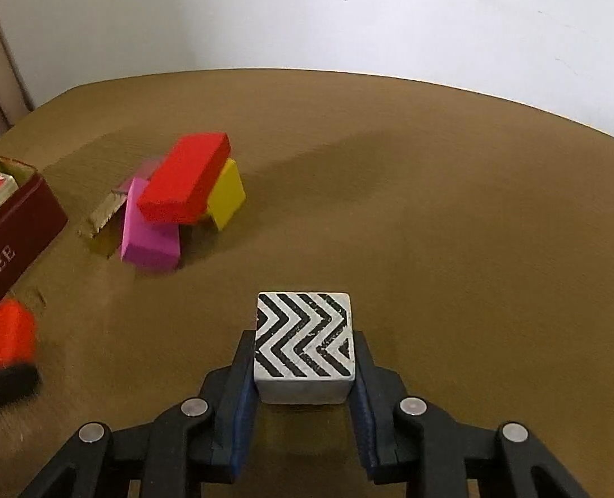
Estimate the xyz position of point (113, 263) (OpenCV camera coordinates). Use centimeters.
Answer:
(-12.1, 0.8, 19.4)

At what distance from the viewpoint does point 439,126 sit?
0.849 ft

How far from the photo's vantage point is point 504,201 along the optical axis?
7.67 inches

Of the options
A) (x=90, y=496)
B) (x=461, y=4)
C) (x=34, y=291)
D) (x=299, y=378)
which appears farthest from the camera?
(x=461, y=4)

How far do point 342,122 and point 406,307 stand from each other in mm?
176

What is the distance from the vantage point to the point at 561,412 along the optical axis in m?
0.110

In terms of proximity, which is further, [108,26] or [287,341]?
[108,26]

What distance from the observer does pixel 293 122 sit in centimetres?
28.0

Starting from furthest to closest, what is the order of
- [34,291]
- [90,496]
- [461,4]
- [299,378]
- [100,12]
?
[100,12], [461,4], [34,291], [299,378], [90,496]

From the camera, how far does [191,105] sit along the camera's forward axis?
13.39 inches

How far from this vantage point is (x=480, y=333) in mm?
141

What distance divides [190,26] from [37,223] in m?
0.331

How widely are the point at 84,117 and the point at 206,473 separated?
50.3cm

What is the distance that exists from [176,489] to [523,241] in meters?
0.199

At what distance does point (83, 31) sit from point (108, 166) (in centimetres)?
41.7

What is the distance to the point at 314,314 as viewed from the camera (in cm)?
10.2

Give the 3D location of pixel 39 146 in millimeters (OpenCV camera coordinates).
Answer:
(-375, -148, 366)

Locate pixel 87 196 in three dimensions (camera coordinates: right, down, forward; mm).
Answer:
(-185, -45, 249)

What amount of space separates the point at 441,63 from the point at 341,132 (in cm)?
15.3

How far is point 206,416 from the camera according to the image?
0.071 m

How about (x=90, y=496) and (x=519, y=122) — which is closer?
(x=90, y=496)

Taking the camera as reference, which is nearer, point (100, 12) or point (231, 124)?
point (231, 124)

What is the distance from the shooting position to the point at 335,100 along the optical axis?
0.993 ft
